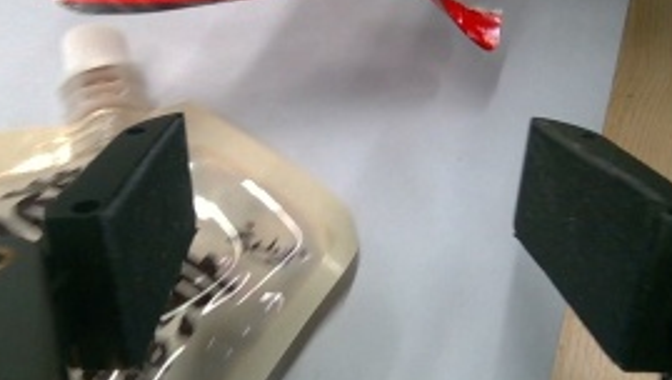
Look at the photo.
[INFO] farther of the spot at (173, 31) and the spot at (520, 358): the spot at (173, 31)
[INFO] the spot at (515, 318) observed depth: 14 cm
[INFO] shallower of the spot at (505, 311) and the spot at (350, 98): the spot at (505, 311)
[INFO] deeper of the spot at (665, 6) and the spot at (383, 81): the spot at (665, 6)
